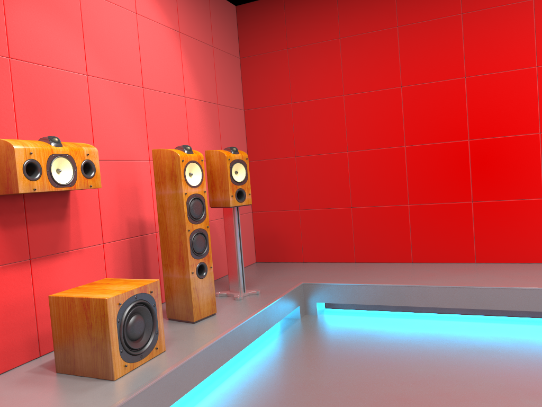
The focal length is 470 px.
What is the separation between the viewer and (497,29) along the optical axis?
363 centimetres

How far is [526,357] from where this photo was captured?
2515 millimetres

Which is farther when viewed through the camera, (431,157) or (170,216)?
(431,157)

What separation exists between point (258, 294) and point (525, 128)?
2.40m

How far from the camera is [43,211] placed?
244 cm

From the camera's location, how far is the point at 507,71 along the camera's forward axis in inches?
143

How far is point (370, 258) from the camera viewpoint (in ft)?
13.7

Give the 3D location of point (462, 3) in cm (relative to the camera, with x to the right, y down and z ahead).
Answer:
(152, -158, 372)

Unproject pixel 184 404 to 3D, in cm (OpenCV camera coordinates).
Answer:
(-42, 98, 228)

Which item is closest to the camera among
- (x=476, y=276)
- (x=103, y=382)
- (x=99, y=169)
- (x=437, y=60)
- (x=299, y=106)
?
(x=103, y=382)

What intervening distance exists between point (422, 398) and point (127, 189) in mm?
2088

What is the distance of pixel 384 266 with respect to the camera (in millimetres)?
3988

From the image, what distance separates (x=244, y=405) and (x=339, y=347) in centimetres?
85

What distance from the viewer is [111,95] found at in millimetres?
2941

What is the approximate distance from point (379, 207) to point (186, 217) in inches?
78.8

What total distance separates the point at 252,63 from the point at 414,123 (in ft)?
5.37

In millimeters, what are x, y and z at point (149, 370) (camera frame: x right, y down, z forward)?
(-542, 745, 2095)

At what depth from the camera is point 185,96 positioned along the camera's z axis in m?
3.68

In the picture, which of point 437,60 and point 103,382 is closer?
point 103,382

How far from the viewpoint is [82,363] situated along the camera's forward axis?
81.8 inches

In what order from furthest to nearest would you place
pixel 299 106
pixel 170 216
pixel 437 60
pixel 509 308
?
1. pixel 299 106
2. pixel 437 60
3. pixel 509 308
4. pixel 170 216

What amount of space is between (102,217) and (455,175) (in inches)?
108

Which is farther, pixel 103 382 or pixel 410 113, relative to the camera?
pixel 410 113
